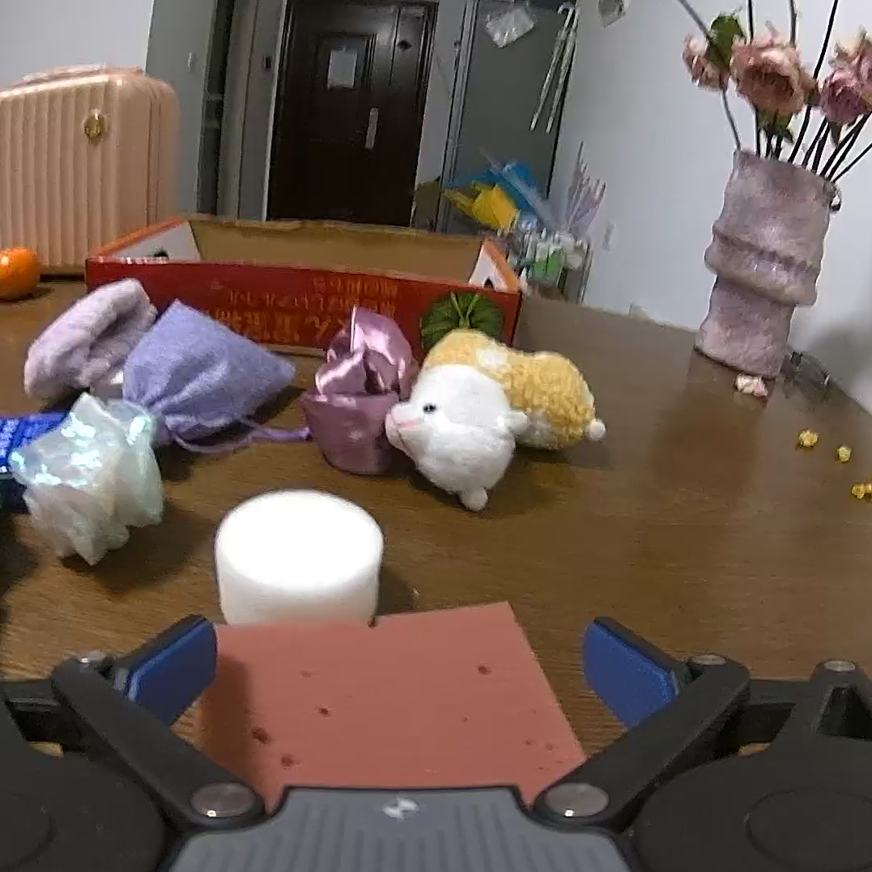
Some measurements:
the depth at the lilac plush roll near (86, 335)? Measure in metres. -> That's 0.315m.
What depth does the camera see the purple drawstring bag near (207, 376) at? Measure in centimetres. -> Close to 31.5cm.
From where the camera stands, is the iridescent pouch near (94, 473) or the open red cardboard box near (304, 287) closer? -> Should be the iridescent pouch.
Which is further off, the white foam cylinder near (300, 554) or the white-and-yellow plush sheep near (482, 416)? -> Probably the white-and-yellow plush sheep.
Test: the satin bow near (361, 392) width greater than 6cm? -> no
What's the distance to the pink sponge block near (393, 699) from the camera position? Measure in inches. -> 5.4in or so.
